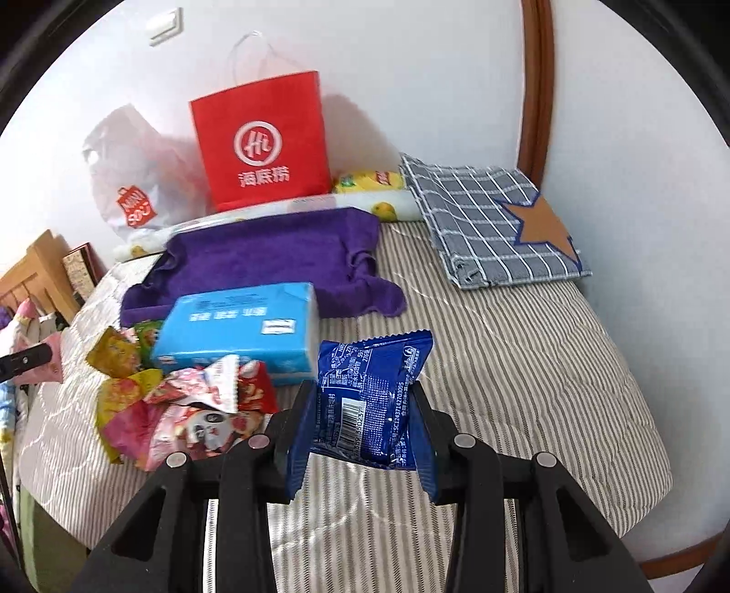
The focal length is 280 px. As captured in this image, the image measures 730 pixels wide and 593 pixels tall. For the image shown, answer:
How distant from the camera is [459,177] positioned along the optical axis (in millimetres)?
459

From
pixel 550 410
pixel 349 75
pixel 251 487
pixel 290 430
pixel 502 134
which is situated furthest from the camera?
pixel 502 134

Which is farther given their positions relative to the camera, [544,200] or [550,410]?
[544,200]

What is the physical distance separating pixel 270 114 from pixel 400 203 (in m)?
0.268

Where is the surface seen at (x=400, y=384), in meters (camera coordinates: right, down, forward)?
(0.016, 0.026, 0.106)

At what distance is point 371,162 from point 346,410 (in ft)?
1.864

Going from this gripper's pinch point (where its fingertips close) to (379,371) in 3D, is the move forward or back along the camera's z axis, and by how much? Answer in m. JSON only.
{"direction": "back", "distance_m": 0.019}

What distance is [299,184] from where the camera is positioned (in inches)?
17.67

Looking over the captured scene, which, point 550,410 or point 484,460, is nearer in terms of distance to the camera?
point 484,460

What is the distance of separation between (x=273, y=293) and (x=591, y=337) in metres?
0.380

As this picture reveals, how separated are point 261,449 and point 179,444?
0.142 m

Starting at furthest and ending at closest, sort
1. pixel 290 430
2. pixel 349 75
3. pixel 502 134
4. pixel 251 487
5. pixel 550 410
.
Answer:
pixel 502 134
pixel 349 75
pixel 550 410
pixel 290 430
pixel 251 487

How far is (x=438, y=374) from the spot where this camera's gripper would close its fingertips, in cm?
14.3

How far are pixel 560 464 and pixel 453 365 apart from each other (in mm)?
204

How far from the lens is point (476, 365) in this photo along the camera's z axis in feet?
0.843

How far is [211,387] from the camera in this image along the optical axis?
171 mm

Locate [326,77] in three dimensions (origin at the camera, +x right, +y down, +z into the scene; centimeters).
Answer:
(-6.6, -46.8, 39.9)

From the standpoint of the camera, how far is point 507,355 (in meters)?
0.262

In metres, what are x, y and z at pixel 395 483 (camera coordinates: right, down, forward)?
(0.027, 0.125, 0.183)

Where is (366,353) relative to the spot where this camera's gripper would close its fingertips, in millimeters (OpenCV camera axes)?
(1, -21, -14)

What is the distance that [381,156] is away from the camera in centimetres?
53.0

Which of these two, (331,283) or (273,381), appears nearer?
(273,381)

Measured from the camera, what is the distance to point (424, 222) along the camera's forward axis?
0.467 meters

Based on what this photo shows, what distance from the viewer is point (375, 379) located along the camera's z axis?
0.355 ft

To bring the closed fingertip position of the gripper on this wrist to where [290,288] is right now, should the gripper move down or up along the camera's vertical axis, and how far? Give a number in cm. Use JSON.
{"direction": "up", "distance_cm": 6.3}

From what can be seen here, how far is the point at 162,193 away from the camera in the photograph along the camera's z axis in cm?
39.1

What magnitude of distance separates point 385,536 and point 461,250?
1.045ft
